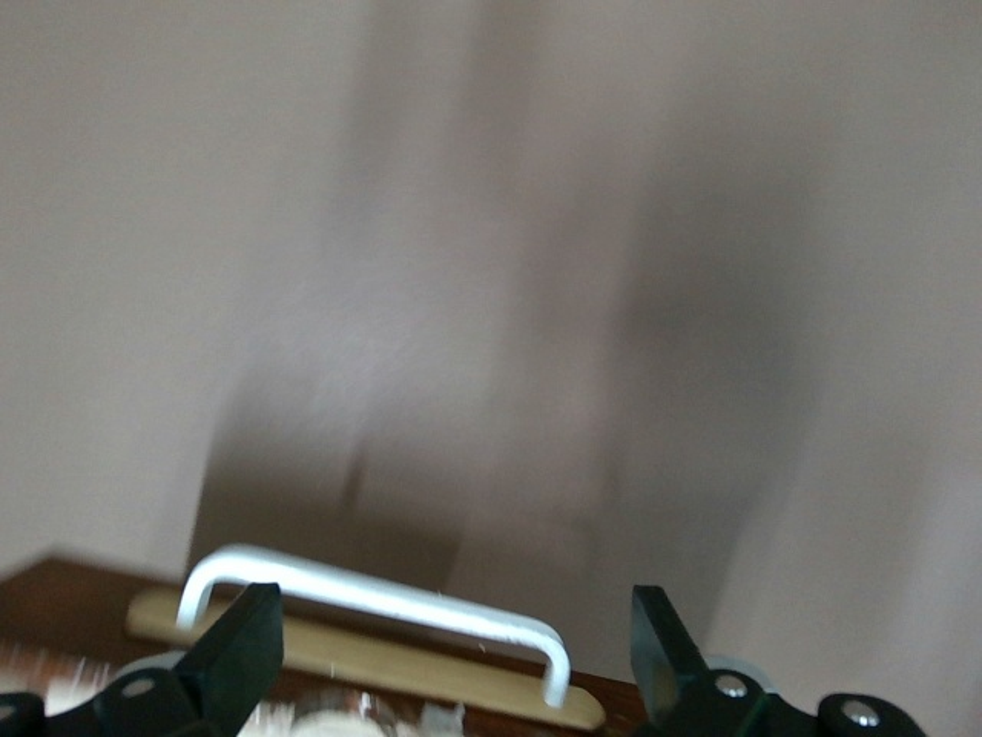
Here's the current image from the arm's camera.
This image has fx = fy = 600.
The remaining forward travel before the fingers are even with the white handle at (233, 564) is 3.4 in.
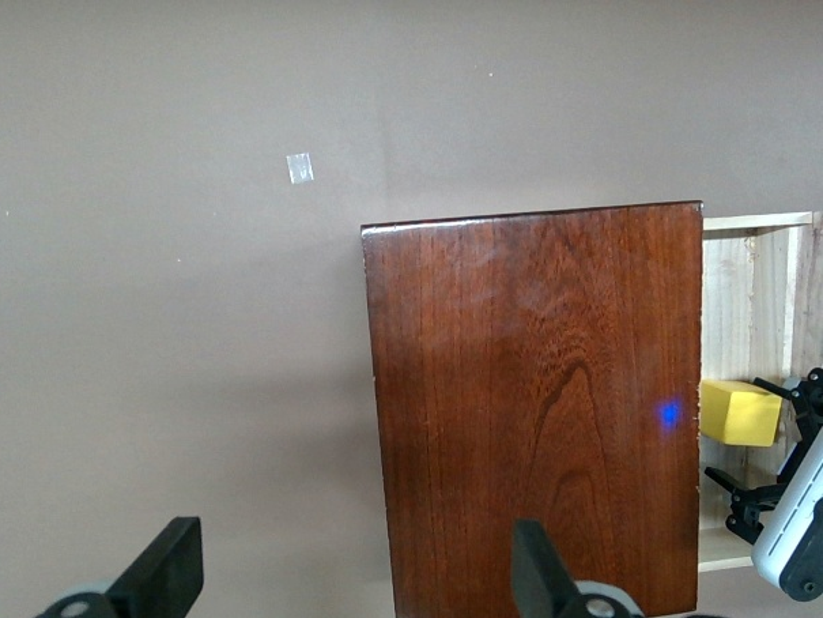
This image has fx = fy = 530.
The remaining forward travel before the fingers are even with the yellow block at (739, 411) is 11.5 in.
